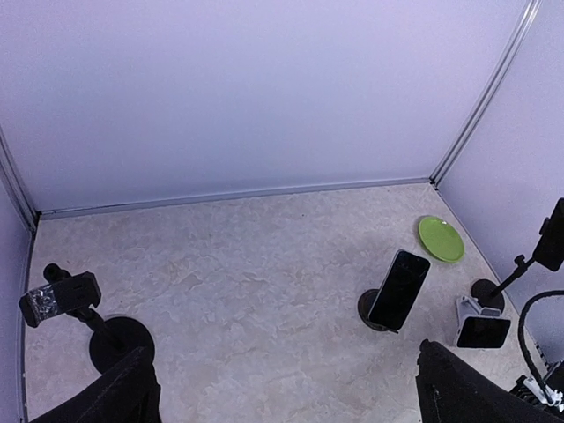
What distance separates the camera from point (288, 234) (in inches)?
26.54

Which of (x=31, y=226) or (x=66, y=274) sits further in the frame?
(x=31, y=226)

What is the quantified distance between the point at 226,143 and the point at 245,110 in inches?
3.27

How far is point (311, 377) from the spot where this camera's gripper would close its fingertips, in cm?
44.5

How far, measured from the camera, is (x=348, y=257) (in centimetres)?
66.6

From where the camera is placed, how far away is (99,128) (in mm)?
494

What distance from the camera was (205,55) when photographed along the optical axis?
47.0cm

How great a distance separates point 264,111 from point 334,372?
50.7 cm

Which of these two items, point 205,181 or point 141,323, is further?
point 205,181

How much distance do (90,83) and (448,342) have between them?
2.799 feet

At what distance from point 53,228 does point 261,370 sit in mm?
512

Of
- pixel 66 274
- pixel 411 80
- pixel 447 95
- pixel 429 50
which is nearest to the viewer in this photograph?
pixel 66 274

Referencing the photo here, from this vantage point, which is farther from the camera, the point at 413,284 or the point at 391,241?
the point at 391,241

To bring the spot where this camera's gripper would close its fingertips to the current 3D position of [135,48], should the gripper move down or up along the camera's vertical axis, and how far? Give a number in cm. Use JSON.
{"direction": "up", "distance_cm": 31.4}

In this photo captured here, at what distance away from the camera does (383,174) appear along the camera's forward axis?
89.0cm

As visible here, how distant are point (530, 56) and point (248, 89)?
772 mm

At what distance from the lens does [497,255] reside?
79.6 cm

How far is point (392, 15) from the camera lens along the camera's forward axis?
504mm

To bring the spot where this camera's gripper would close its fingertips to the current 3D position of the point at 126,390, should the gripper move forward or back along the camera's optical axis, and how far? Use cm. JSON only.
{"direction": "back", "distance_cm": 2.1}

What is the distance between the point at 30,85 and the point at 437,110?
0.934m

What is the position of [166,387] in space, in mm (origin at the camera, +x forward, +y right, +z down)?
(411, -183, 274)

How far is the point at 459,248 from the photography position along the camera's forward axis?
0.754 meters

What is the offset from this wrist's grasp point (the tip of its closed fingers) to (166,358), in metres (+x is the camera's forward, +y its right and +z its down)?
(0.349, -0.189, 0.186)

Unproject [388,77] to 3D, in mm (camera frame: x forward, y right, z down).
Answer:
(624, 234, -298)

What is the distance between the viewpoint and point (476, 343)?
53.0cm

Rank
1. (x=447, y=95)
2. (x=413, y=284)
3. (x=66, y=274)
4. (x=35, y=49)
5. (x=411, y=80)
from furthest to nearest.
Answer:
(x=447, y=95)
(x=411, y=80)
(x=413, y=284)
(x=35, y=49)
(x=66, y=274)

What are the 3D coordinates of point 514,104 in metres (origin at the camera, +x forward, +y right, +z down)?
(0.679, 0.658, -0.306)
